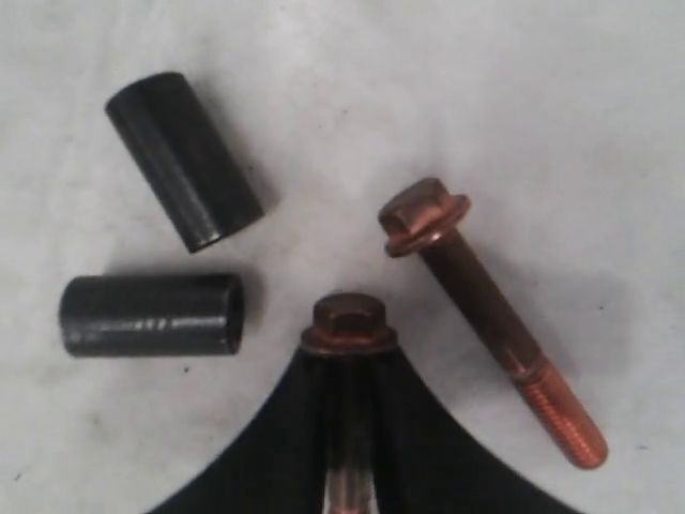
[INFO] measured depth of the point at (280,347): 0.122 metres.
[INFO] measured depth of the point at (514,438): 0.125 metres.
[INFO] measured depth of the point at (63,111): 0.116 metres.
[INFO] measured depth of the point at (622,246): 0.120 metres.
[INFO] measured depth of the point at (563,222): 0.119 metres.
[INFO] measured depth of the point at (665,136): 0.117 metres.
